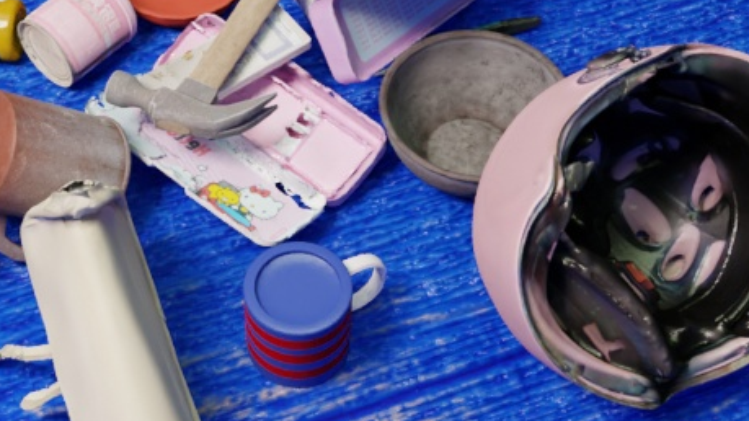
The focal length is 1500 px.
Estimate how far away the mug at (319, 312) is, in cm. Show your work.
Edges: (304, 242), (304, 385)
Physical size: about 10.1 cm
Size in pixels = 385 - 242 = 143 px
Distance from the camera = focal length * physical size / size in pixels = 1500 * 10.1 / 143 = 105.9 cm
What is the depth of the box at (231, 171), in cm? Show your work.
Edges: (157, 61), (343, 199)
Physical size: about 18.0 cm
Size in pixels = sqrt((343 - 157)^2 + (199 - 61)^2) = 232 px
Distance from the camera = focal length * physical size / size in pixels = 1500 * 18.0 / 232 = 116.4 cm
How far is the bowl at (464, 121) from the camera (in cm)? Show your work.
Edges: (518, 37), (414, 174)
Physical size: about 13.2 cm
Size in pixels = sqrt((518 - 414)^2 + (174 - 37)^2) = 172 px
Distance from the camera = focal length * physical size / size in pixels = 1500 * 13.2 / 172 = 115.1 cm
